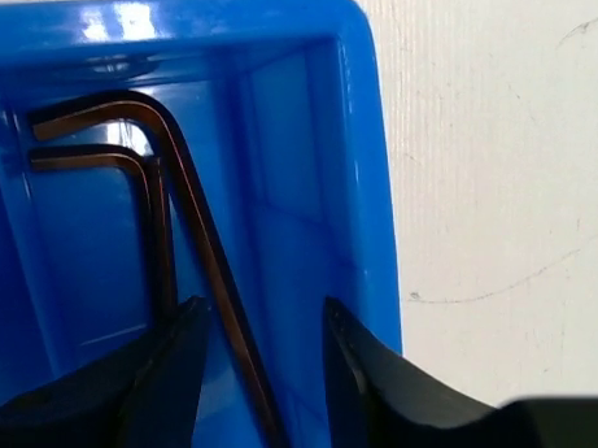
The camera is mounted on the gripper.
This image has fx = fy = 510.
Suppose you drive the end effector forward by 3 cm. Would you still come up short of the blue tray seen at x=5, y=283?
[a] Yes [b] No
b
sideways move needed to align with the hex key seen at x=78, y=114?
[a] 6.2 cm right [b] 6.2 cm left
b
Going 2.5 cm along the direction the fingers point: short of the hex key seen at x=78, y=114 still?
[a] No [b] Yes
b
